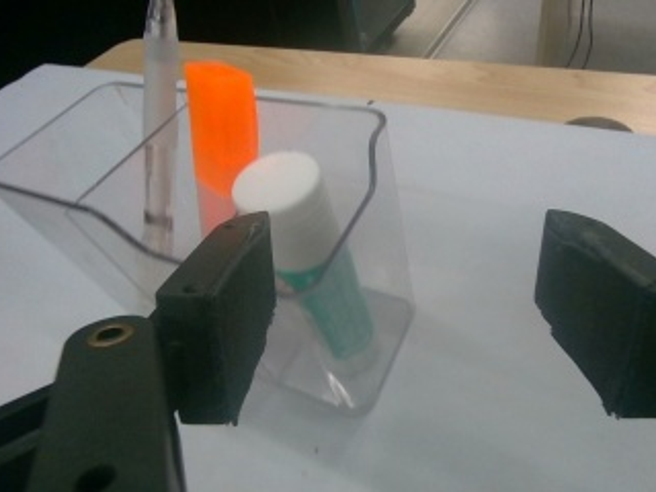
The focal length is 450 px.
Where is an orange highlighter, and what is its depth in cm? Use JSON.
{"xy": [222, 105], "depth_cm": 13.3}
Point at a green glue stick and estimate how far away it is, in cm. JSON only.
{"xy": [279, 189], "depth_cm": 12.8}
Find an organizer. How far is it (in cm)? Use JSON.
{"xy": [68, 179], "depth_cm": 17.0}
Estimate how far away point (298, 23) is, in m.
1.446
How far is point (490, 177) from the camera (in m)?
0.254
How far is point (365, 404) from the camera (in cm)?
17.9
